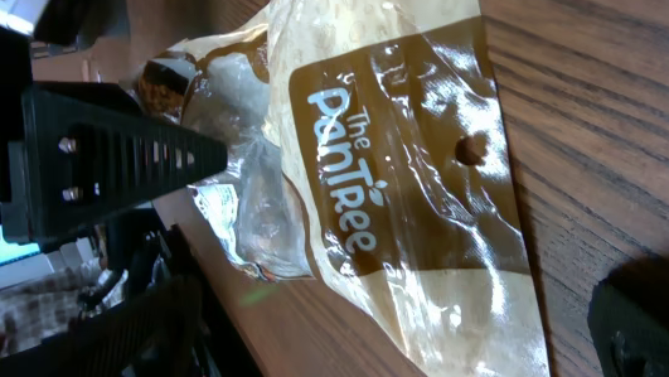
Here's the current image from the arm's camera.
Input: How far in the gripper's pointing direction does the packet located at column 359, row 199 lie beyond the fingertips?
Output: about 1.4 inches
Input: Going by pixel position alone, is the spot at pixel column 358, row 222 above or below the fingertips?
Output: above
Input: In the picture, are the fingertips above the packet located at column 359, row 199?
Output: no
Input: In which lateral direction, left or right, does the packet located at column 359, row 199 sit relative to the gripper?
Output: left
